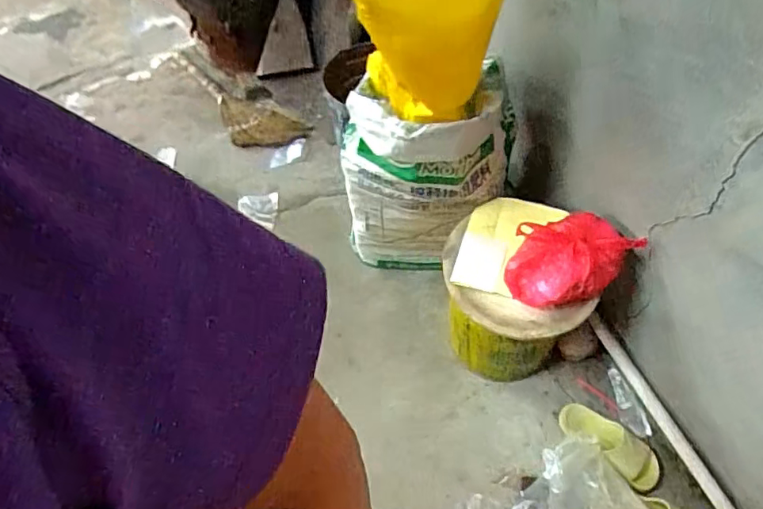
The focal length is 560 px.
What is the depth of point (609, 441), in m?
1.20
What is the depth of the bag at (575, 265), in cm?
107.4
